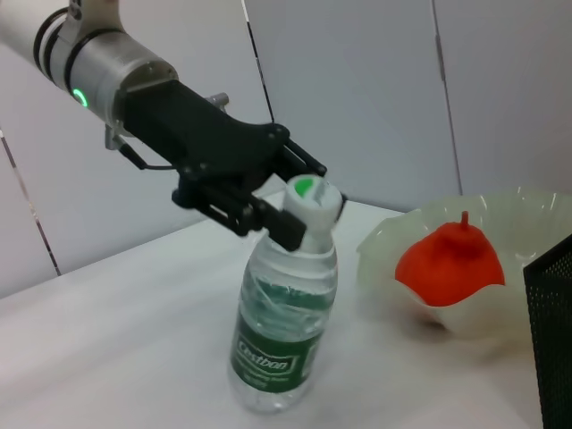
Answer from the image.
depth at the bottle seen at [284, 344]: 33 centimetres
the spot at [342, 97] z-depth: 74 centimetres
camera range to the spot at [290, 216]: 30 centimetres
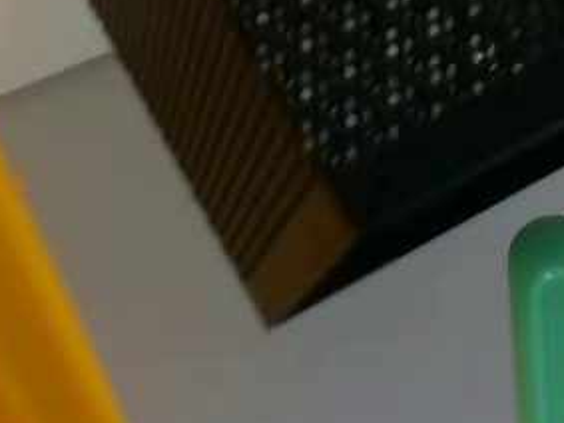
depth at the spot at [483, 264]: 40 centimetres
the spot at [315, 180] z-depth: 16 centimetres
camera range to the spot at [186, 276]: 38 centimetres
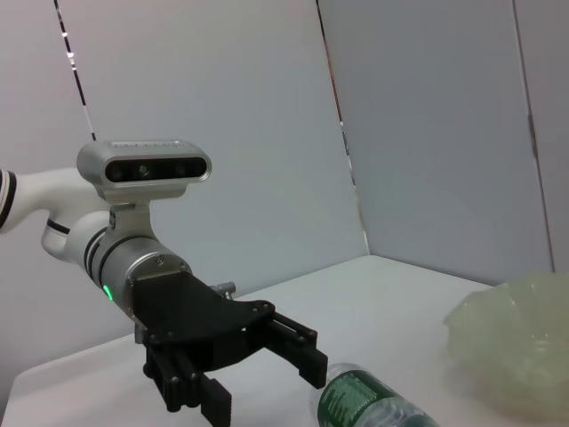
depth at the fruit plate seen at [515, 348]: 50 centimetres
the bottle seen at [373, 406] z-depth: 37 centimetres
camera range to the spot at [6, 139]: 75 centimetres
